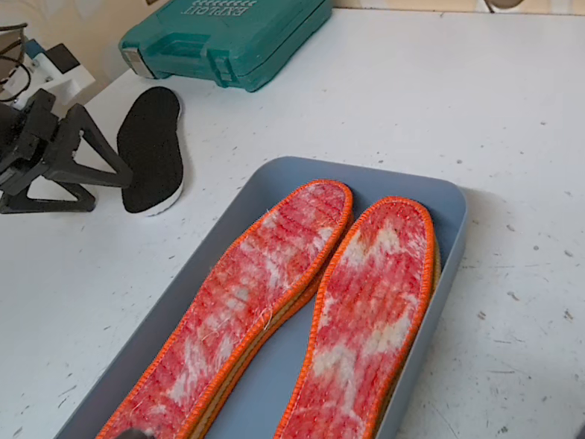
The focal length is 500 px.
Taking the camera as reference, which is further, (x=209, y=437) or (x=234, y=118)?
(x=234, y=118)

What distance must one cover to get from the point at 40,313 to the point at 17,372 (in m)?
0.053

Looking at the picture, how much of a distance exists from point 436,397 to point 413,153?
20.9 centimetres

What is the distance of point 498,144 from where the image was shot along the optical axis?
40.6cm

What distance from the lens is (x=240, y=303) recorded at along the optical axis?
0.365 meters

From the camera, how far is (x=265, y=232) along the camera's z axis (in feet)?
1.313

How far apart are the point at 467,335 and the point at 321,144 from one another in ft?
0.793

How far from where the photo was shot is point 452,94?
1.549ft

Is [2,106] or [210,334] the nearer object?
[210,334]

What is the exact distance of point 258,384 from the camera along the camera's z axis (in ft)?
1.145

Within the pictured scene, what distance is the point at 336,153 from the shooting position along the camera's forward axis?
0.477 metres

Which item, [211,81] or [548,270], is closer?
[548,270]

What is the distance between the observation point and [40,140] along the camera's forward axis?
0.466 metres

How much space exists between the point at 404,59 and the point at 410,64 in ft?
0.047

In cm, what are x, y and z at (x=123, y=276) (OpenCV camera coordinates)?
(-14.5, 4.5, 47.5)

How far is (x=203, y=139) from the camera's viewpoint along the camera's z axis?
575 millimetres

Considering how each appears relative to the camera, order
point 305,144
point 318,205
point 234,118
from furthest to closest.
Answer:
point 234,118, point 305,144, point 318,205

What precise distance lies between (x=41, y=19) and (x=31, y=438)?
1.797 feet

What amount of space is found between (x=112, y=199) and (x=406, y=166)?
12.47 inches

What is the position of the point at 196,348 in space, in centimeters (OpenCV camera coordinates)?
(-6.1, 7.8, 35.5)

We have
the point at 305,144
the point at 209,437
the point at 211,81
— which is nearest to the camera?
the point at 209,437

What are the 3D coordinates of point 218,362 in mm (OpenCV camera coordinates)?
(-44, 84, 342)

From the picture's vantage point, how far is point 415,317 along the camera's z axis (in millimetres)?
296
